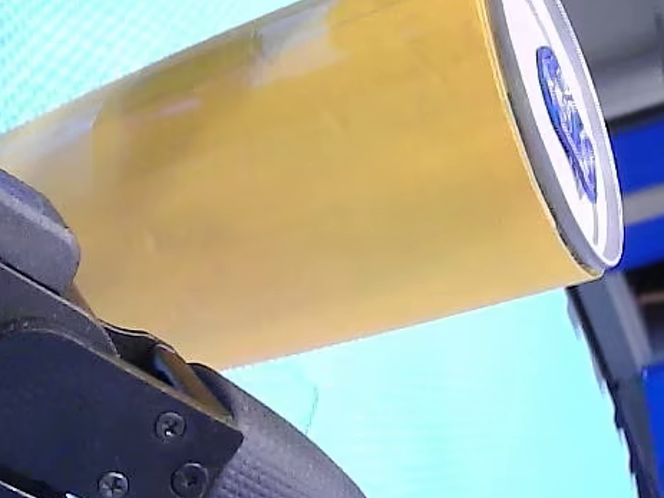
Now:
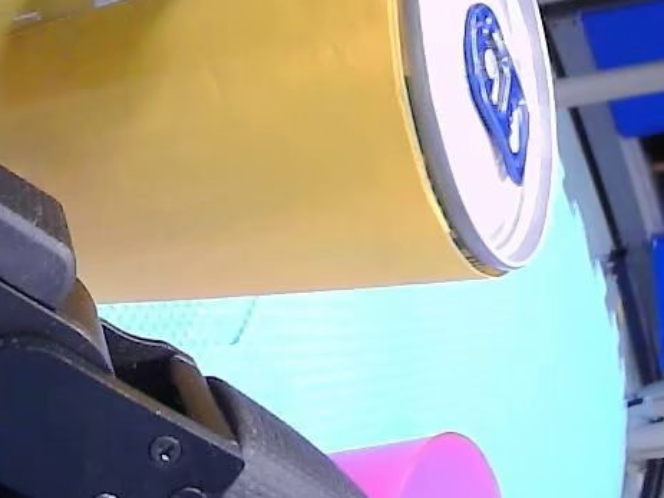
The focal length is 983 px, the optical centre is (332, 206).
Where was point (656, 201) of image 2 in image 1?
[644, 333]
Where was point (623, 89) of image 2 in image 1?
hidden
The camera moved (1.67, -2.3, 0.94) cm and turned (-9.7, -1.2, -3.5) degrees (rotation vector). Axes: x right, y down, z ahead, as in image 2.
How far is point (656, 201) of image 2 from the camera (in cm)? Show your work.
Same point in image 1: (644, 333)
Lens distortion: too large to triangulate
Depth by eye: about 329.7 cm
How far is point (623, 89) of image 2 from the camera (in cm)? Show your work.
Same point in image 1: hidden, so can't triangulate
Depth by eye: about 182.3 cm
